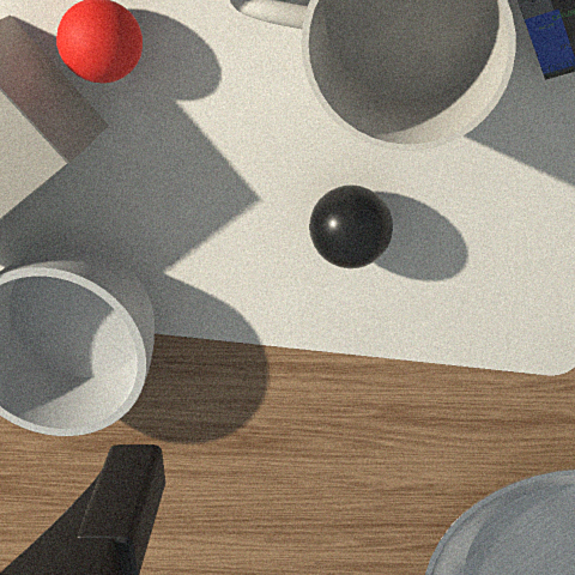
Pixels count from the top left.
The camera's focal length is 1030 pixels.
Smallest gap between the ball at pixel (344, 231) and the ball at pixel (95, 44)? Roughly 11.0 cm
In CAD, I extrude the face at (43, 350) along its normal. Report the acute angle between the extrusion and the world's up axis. Roughly 0°
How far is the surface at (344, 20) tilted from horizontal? Roughly 0°
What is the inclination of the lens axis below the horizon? Roughly 65°
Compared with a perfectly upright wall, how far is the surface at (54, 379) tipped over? Roughly 13°
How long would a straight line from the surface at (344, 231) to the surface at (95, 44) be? Roughly 14.5 cm
